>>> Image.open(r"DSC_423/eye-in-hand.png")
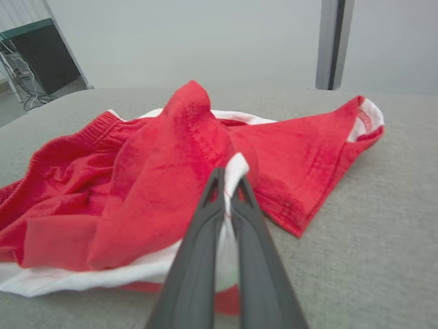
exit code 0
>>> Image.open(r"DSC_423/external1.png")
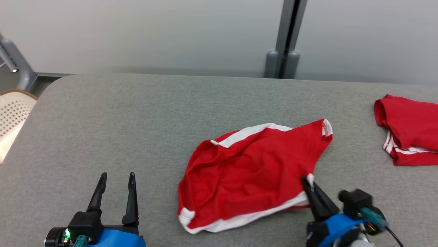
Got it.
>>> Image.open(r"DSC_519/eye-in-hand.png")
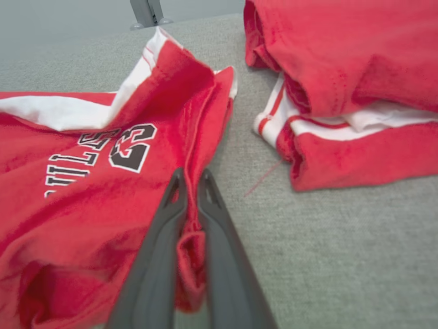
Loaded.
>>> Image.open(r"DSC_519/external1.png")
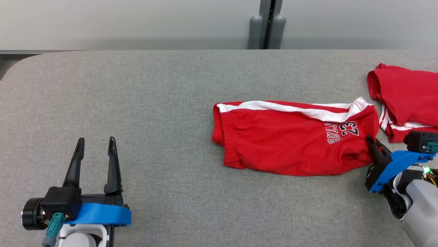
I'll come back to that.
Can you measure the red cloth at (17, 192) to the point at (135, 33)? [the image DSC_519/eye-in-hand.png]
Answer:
20.5cm
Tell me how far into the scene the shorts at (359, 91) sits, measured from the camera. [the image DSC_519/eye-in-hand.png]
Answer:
10.8cm
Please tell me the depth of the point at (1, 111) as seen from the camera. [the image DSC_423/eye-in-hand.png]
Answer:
190.2cm
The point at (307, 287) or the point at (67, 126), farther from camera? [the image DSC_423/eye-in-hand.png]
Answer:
the point at (67, 126)
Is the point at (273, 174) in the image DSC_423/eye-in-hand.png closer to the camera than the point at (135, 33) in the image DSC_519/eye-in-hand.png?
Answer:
yes
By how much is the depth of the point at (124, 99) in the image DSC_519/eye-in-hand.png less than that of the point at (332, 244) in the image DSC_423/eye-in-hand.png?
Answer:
3.2cm
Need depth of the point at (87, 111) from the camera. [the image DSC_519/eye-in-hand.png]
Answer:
12.1cm
